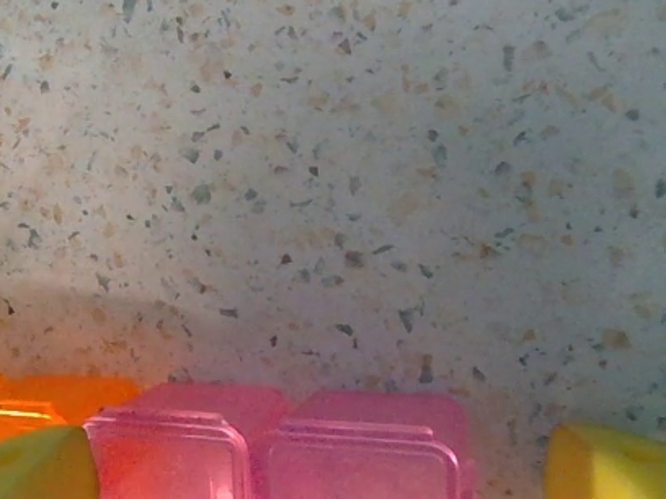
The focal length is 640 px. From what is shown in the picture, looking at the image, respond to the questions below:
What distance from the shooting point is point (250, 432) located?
0.090 meters

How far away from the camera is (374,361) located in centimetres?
10.6

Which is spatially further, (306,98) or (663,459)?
(306,98)

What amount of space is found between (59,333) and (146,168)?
0.037m

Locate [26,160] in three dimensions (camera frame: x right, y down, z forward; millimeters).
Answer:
(-58, -17, 119)

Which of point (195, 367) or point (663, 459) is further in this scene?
point (195, 367)

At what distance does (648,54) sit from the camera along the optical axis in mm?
91

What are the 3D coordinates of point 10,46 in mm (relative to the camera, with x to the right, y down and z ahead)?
(-61, -39, 117)

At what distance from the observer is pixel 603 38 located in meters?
0.092

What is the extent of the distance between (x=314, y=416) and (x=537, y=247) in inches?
1.64

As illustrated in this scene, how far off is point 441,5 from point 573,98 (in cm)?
2.4

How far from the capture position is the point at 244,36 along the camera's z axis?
0.345 ft

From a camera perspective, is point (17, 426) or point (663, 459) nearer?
point (663, 459)

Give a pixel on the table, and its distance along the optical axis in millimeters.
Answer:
(355, 67), 101 millimeters

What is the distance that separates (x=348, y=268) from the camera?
0.105m

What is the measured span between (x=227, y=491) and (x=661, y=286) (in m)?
0.068

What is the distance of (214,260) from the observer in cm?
11.1

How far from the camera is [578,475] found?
0.086m
